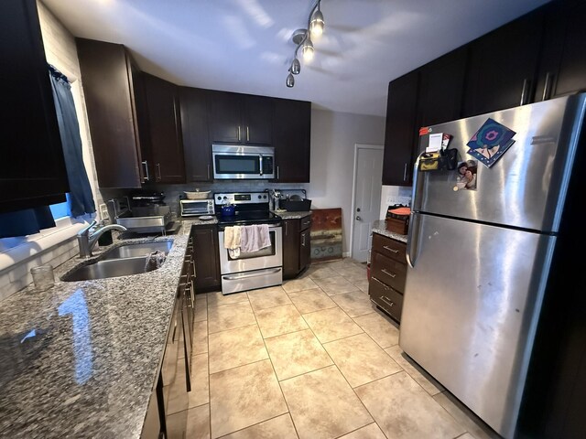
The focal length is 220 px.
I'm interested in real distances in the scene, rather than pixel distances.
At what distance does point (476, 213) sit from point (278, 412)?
66.5 inches

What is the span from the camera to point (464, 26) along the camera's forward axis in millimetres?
1509

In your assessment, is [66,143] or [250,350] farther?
[250,350]

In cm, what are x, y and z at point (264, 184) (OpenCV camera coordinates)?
(-43, -53, 338)

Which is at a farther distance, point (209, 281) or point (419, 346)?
point (209, 281)

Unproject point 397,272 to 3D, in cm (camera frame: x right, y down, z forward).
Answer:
(96, 48, 206)

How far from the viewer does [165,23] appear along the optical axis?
1496 millimetres

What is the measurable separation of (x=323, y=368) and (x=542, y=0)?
272 cm

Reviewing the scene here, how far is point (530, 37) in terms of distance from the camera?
135cm

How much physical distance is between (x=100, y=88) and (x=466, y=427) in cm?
350

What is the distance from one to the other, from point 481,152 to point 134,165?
2.50 metres

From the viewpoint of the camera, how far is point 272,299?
2.70 metres

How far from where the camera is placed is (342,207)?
3.90 meters

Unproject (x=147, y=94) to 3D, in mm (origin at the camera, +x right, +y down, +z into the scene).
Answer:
(-1476, -1272, 2289)

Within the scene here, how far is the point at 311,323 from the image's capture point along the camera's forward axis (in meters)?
2.27

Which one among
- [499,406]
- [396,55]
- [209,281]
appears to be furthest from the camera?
[209,281]

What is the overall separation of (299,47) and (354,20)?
44 cm

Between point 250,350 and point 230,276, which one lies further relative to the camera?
point 230,276

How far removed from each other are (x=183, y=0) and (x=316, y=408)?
103 inches

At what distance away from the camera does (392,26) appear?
1.50m

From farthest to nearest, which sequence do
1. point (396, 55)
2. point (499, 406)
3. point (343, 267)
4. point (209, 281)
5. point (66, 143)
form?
point (343, 267)
point (209, 281)
point (396, 55)
point (66, 143)
point (499, 406)

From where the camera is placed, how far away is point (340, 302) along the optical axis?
8.71ft

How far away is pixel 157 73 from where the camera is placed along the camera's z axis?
2.28 meters
